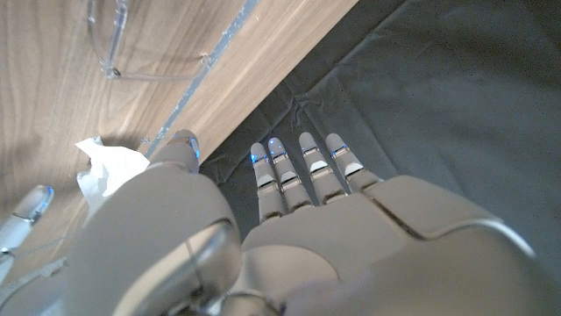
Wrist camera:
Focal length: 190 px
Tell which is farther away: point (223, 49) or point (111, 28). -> Point (223, 49).
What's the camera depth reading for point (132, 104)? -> Approximately 27.6cm.
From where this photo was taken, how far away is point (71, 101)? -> Approximately 21.8cm.
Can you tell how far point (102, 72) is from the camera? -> Approximately 21.2cm.
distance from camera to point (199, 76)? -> Approximately 31.4cm.
